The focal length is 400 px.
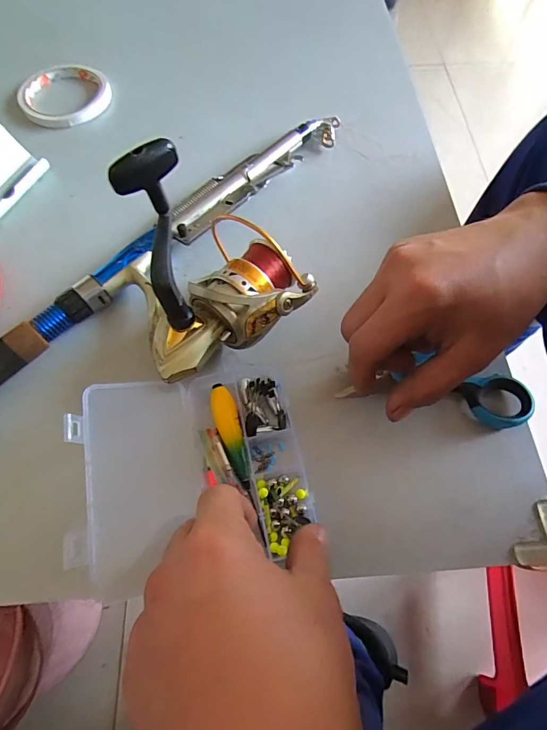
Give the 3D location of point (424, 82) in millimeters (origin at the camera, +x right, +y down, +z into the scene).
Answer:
(411, -772, 1089)

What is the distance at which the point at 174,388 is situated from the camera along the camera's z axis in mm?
271

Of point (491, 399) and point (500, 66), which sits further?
point (500, 66)

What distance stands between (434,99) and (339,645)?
133.9 centimetres

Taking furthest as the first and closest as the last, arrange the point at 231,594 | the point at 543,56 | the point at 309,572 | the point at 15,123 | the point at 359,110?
the point at 543,56 → the point at 359,110 → the point at 15,123 → the point at 309,572 → the point at 231,594

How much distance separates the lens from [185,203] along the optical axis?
34.8 cm

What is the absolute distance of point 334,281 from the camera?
0.336 meters

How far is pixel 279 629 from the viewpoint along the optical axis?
0.132 m

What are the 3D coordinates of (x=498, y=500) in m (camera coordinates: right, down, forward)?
(0.150, 0.090, 0.265)

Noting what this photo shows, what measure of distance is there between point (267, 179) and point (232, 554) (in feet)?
1.032

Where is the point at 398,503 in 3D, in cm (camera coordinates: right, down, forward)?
(8.3, 9.2, 26.6)

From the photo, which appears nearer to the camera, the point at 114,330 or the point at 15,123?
the point at 114,330

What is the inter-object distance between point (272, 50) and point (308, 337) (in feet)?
2.261

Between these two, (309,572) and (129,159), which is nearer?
(309,572)

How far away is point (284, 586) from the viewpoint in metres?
0.148

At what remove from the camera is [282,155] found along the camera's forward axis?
37.0cm

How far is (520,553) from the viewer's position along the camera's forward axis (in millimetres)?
251

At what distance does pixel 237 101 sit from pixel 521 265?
842mm

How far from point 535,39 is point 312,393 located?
1454mm

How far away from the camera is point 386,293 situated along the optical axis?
21.4 centimetres

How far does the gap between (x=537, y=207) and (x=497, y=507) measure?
185 mm

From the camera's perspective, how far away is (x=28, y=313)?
0.321 m

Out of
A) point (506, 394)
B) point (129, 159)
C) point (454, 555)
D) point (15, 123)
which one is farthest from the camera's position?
point (15, 123)
